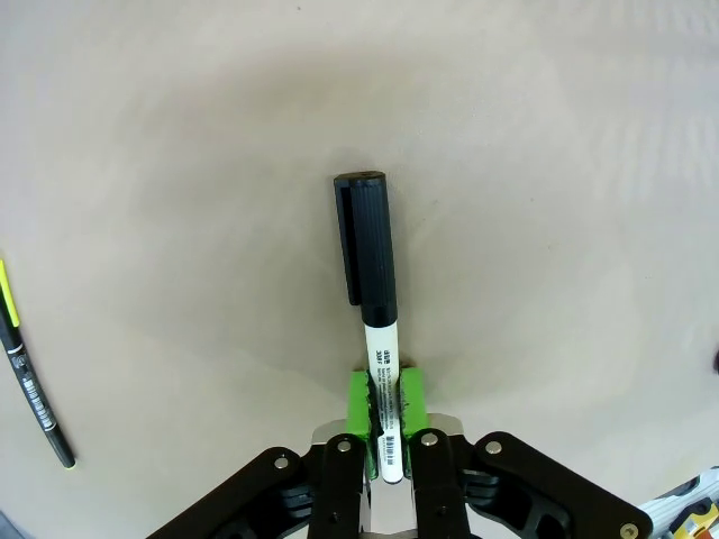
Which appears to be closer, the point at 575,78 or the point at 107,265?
the point at 575,78

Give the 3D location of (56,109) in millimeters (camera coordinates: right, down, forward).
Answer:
(-112, -60, 112)

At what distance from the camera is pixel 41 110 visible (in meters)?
0.112

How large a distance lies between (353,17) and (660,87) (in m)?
0.116

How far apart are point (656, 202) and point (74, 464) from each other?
329 mm

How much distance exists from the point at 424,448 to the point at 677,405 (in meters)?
0.186

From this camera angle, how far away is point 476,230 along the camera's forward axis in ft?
0.438

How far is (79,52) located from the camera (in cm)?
10.5

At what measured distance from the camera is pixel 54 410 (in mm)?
167

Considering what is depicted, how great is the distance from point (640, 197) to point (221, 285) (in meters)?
0.162

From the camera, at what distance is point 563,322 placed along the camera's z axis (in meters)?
0.148

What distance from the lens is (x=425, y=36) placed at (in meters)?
0.109

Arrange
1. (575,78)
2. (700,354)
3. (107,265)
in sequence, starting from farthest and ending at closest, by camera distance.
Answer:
(700,354) > (107,265) > (575,78)

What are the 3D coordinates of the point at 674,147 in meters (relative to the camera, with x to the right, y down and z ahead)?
(0.125, -0.049, 0.120)

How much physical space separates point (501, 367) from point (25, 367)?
224 millimetres

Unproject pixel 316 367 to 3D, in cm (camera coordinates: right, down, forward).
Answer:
(-1.6, 3.7, 15.3)

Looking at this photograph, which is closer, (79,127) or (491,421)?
(79,127)

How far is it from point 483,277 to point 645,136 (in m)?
0.085

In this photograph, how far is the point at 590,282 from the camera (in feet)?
0.464

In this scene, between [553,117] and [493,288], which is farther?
[493,288]

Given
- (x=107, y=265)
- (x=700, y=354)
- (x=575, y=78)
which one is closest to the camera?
(x=575, y=78)

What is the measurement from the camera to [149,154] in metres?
0.121

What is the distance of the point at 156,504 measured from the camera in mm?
193
